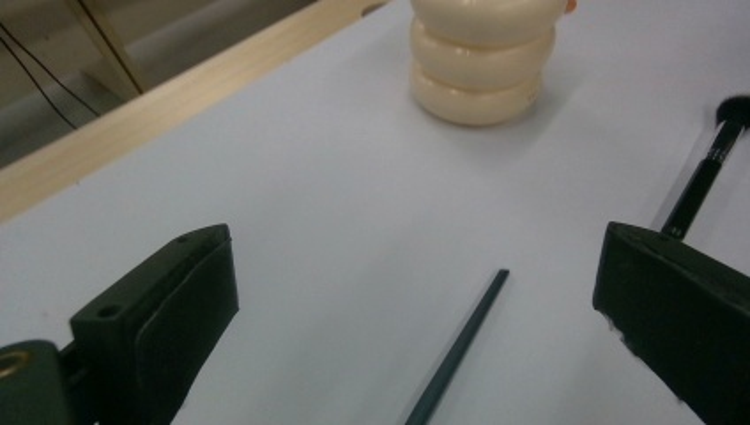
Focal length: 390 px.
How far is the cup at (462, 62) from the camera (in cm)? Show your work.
True span: about 9.1 cm
Edges: (413, 62), (545, 62)
Span in the image = 545 - 413 = 132 px
Depth = focal length * true span / span in the image = 390 * 9.1 / 132 = 26.9 cm
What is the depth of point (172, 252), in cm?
7.6
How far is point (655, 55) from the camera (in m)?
0.334
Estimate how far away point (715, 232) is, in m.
0.230
